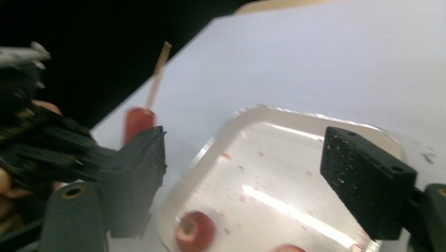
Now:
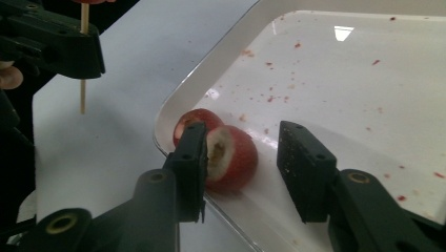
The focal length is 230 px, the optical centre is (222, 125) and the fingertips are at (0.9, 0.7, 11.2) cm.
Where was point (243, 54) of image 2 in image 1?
[224, 156]
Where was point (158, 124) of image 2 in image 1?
[160, 221]
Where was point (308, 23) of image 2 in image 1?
[268, 134]
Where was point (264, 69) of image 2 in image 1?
[237, 171]
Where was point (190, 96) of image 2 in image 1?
[186, 193]
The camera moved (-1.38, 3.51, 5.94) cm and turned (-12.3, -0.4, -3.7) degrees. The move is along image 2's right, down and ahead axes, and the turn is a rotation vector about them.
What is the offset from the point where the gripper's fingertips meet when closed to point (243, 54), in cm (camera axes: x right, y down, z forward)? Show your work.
In image 1: (224, 156)
Lens distortion: small
With the camera's turn undone = (224, 156) rotated by (12.3, 0.4, 3.7) degrees = (225, 107)
Disparity in y = 107 - 54 = 53 px
Pixels from centre = 107 - 125 = -18 px
Depth = (focal length × move down - pixels from centre × move ahead) / disparity = (230 × 3.51 - (-18) × 5.94) / 53 = (807.3 - (-106.92)) / 53 = 914.22 / 53 = 17.2 cm
Right of the camera = (x - centre x) × depth / focal length = (243 - 222) × 17.2 / 230 = 1.6 cm
Down from the camera = (y - centre y) × depth / focal length = (54 - 125) × 17.2 / 230 = -5.3 cm
Offset = (right, down, depth) - fingertips = (1.6, -5.3, 17.2) - (0.9, 0.7, 11.2) = (0.7, -6.0, 6.0) cm
Would closing now pinch that exact spot? no
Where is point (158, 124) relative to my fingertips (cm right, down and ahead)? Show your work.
In image 1: (160, 221)
Lens distortion: small
With the camera's turn undone = (160, 221) rotated by (12.3, 0.4, 3.7) degrees = (161, 163)
Disparity in y = 163 - 124 = 39 px
Pixels from centre = 163 - 125 = 38 px
Depth = (focal length × move down - pixels from centre × move ahead) / disparity = (230 × 3.51 - 38 × 5.94) / 39 = (807.3 - 225.72) / 39 = 581.58 / 39 = 14.9 cm
Right of the camera = (x - centre x) × depth / focal length = (158 - 222) × 14.9 / 230 = -4.1 cm
Down from the camera = (y - centre y) × depth / focal length = (124 - 125) × 14.9 / 230 = -0.1 cm
Offset = (right, down, depth) - fingertips = (-4.1, -0.1, 14.9) - (0.9, 0.7, 11.2) = (-5.0, -0.8, 3.7) cm
Would closing now pinch that exact spot? no
